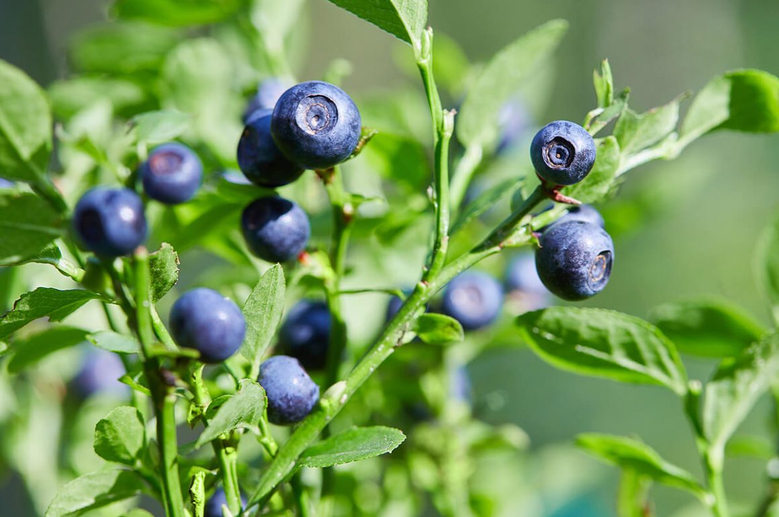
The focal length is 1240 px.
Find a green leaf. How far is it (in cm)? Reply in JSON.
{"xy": [604, 346], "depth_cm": 13.1}
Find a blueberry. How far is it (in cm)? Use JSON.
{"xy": [315, 125], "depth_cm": 11.7}
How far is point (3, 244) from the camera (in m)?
0.102
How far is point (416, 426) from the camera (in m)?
0.171
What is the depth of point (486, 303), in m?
0.163
